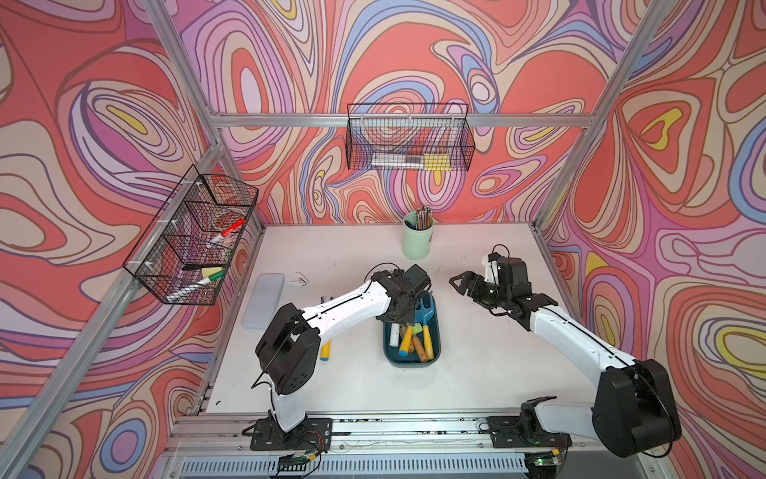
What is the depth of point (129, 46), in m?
0.640
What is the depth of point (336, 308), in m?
0.523
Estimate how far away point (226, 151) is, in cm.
97.7
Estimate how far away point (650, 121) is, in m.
0.737
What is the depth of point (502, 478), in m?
0.704
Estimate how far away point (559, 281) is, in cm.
110.7
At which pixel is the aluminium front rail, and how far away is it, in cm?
(413, 447), 73.7 cm
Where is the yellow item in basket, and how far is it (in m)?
(441, 159), 0.926 m
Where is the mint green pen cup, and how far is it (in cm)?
(417, 226), 106.0 cm
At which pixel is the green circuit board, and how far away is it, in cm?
(297, 461), 71.7 cm
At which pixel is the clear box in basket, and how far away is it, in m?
(389, 161), 0.838 m
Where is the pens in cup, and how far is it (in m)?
(423, 218), 1.029 m
